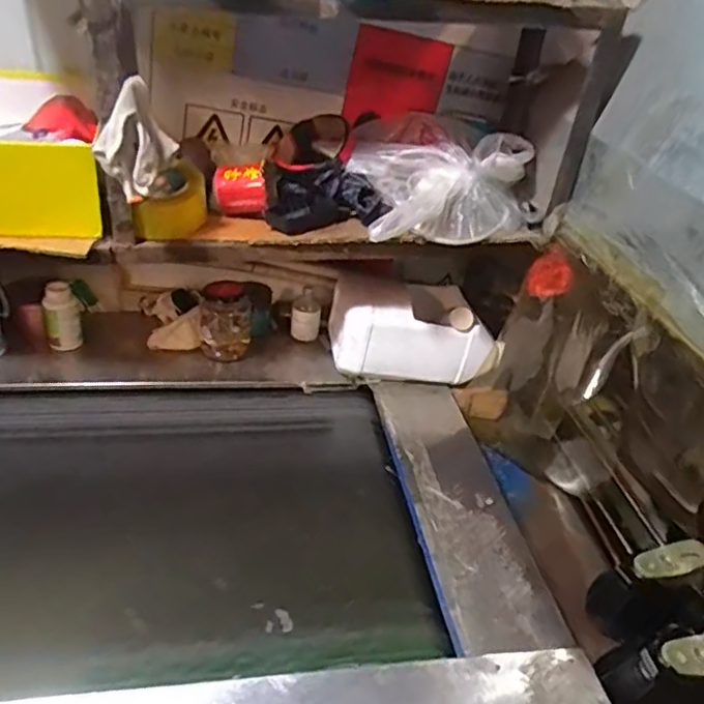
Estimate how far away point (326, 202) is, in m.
0.825
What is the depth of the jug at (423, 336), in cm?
104.9
